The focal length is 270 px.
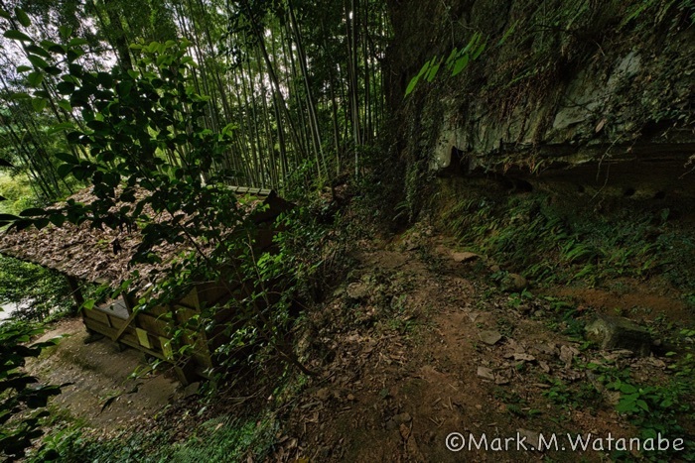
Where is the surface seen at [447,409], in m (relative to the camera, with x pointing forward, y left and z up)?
(1.92, -0.72, -1.29)

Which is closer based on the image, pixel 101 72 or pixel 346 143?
pixel 101 72

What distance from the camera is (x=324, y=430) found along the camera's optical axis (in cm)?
206

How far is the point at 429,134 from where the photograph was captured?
5.01 metres

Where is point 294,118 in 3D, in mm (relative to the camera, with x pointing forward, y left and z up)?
(8438, 1681, 3581)

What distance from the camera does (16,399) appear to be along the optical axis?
1.11 m

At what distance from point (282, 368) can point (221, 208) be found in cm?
286

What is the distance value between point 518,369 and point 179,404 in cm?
506

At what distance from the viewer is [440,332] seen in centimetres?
267

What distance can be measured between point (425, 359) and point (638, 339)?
5.32ft

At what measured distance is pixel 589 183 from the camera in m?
3.04

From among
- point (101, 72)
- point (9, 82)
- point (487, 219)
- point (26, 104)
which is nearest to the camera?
point (101, 72)

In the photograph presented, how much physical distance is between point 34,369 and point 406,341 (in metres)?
10.0

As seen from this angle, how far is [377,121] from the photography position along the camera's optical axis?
718 centimetres

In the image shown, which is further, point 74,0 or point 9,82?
point 9,82

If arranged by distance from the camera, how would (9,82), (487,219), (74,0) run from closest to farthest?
(487,219)
(74,0)
(9,82)

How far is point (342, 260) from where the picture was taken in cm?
449

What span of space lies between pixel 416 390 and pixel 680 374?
1.76 metres

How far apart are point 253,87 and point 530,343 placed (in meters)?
8.54

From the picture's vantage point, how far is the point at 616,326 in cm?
213

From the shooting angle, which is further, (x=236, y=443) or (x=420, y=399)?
(x=236, y=443)

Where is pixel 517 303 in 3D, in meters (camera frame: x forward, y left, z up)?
(2.87, -1.83, -0.78)

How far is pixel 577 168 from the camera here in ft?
9.36
